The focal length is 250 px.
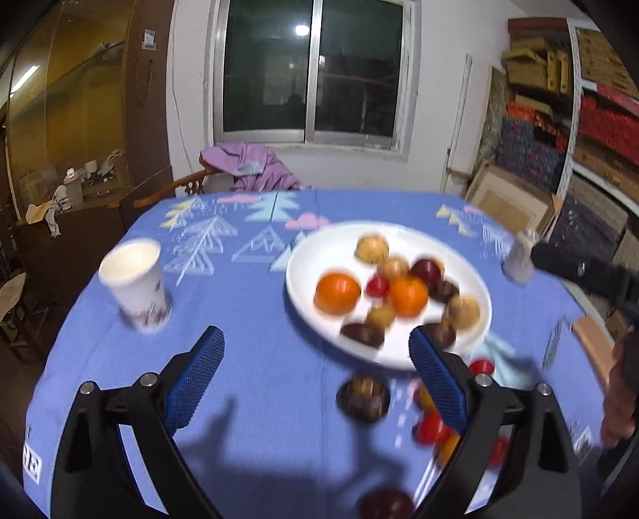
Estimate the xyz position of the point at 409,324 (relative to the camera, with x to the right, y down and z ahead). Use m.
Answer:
(0.104, 0.068, 0.253)

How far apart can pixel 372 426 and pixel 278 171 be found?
3.210ft

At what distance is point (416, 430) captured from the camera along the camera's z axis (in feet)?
0.53

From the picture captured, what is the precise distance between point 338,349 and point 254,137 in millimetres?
1390

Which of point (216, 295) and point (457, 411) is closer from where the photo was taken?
point (457, 411)

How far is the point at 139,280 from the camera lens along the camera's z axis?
0.18 meters

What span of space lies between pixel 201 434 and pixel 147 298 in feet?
0.46

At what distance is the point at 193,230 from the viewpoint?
1.325 feet

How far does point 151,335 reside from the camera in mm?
219

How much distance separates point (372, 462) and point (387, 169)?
1.45 meters

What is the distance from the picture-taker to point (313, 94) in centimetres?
114.2

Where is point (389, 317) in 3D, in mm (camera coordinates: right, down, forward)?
(73, 54, 234)

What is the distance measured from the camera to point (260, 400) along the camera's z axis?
0.18 metres

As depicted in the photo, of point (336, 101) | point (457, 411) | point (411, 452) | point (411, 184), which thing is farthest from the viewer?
point (411, 184)

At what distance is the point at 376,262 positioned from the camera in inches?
12.94

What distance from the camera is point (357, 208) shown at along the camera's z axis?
0.50 m

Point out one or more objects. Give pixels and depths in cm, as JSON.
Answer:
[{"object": "purple garment", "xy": [256, 168], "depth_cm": 96.9}, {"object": "paper cup", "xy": [136, 286], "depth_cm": 18.5}, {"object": "drink can", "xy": [519, 260], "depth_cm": 31.6}, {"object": "white plate", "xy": [304, 256], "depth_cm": 31.0}]

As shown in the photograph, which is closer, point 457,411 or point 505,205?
point 457,411
